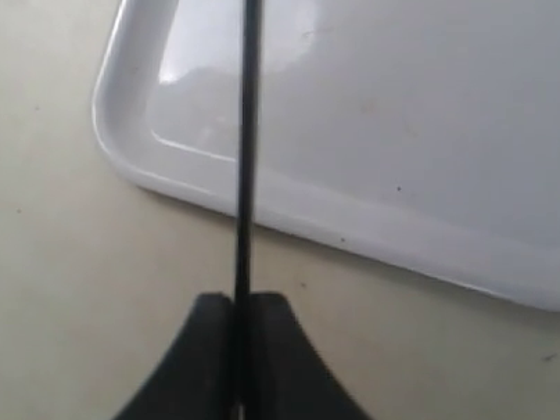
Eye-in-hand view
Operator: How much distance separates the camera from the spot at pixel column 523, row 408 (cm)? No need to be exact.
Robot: It's about 21 centimeters away.
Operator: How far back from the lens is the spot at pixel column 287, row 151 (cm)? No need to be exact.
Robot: Around 23 centimeters.
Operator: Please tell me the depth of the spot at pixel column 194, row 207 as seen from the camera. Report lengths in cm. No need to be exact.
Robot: It's 24 centimeters away.
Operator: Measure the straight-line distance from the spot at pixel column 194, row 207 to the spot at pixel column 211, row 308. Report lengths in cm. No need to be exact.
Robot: Approximately 13 centimeters.
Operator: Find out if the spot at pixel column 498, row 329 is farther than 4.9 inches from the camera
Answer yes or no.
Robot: Yes.
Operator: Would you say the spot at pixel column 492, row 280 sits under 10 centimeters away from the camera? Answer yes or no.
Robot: No.
